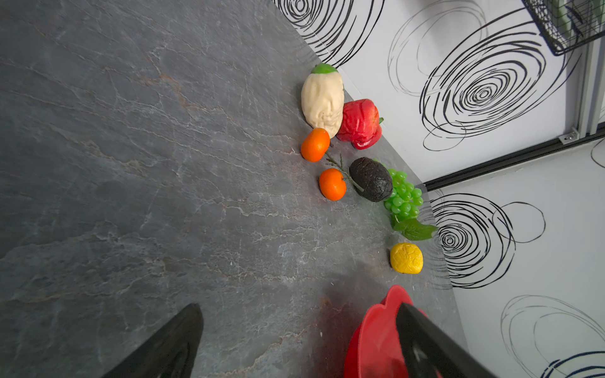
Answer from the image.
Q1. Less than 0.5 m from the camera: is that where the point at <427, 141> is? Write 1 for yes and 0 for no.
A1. 0

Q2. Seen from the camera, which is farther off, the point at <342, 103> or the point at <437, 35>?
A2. The point at <437, 35> is further.

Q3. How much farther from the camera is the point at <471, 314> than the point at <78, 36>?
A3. Just about 0.504 m.

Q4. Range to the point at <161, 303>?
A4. About 0.135 m.

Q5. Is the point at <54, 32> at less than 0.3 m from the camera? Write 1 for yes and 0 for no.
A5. 1

